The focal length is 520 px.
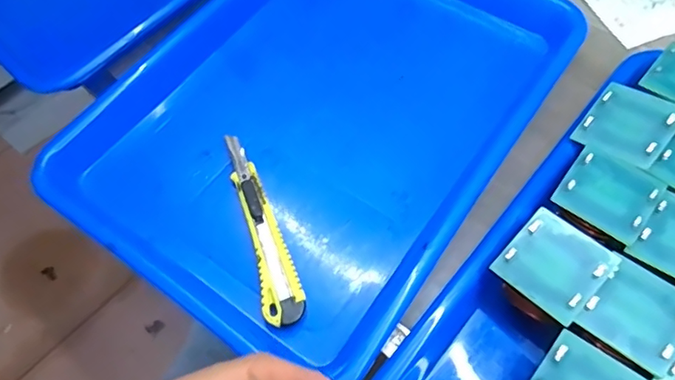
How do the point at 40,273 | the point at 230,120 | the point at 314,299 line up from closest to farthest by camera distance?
the point at 314,299 → the point at 230,120 → the point at 40,273

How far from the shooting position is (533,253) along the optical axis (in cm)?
27.3

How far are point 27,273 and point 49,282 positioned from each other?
4.8 centimetres

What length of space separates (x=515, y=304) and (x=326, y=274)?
0.111 metres

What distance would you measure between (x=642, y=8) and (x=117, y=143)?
1.383ft

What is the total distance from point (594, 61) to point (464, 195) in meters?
0.177

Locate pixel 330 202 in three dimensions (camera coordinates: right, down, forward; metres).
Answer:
(-0.005, 0.009, 0.349)

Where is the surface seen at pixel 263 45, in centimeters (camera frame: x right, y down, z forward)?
(-6.0, -11.7, 41.7)

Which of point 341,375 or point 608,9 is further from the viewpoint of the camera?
point 608,9

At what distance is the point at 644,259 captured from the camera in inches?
10.63

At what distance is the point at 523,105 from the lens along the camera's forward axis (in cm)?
34.0

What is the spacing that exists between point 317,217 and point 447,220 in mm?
85

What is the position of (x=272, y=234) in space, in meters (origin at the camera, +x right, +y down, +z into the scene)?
(-0.041, 0.028, 0.323)

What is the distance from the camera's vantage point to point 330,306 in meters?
0.305

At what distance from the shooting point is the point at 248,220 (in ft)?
1.073

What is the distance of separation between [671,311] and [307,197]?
0.705 ft

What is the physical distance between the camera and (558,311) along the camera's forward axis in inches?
10.15

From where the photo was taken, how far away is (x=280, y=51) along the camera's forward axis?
417mm

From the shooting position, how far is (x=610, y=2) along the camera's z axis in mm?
419

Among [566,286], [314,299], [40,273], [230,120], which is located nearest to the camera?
[566,286]

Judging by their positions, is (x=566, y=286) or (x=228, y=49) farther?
(x=228, y=49)

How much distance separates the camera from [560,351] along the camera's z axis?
245mm

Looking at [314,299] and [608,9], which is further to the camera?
[608,9]
